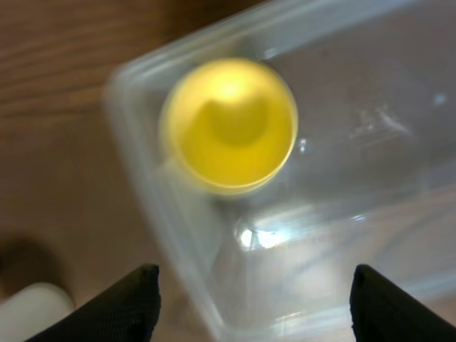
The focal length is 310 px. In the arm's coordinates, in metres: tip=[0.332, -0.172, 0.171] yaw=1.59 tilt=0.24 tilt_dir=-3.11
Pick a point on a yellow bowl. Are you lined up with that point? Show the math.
Yellow bowl: at (236, 158)
Where the gripper would land: (249, 169)
Offset right in the picture ≈ -0.008 m
Offset up in the picture ≈ 0.024 m
Picture right, in the arm's axes = (cos(yaw), sin(yaw)) = (cos(1.59), sin(1.59)) = (-0.019, 1.000)
Picture up, in the arm's axes = (-sin(yaw), cos(yaw)) = (-1.000, -0.019)
Move = offset right * picture right + offset up * picture up = -0.008 * (-0.019, 1.000) + 0.024 * (-1.000, -0.019) = (-0.024, -0.008) m
Target = tip + move = (0.332, -0.172) + (-0.024, -0.008) = (0.308, -0.180) m
Distance to move = sqrt((-0.024)^2 + (-0.008)^2) = 0.025 m
Lined up (within 0.02 m)? 0.025 >= 0.02, so no
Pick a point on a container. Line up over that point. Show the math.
Container: at (409, 189)
Where the gripper would land: (249, 169)
Offset right in the picture ≈ 0.143 m
Offset up in the picture ≈ -0.016 m
Picture right, in the arm's axes = (cos(yaw), sin(yaw)) = (cos(1.59), sin(1.59)) = (-0.019, 1.000)
Picture up, in the arm's axes = (-sin(yaw), cos(yaw)) = (-1.000, -0.019)
Move = offset right * picture right + offset up * picture up = 0.143 * (-0.019, 1.000) + (-0.016) * (-1.000, -0.019) = (0.013, 0.143) m
Target = tip + move = (0.332, -0.172) + (0.013, 0.143) = (0.345, -0.029) m
Distance to move = sqrt(0.013^2 + 0.143^2) = 0.144 m
Lined up before moving (within 0.02 m)? 0.144 >= 0.02, so no
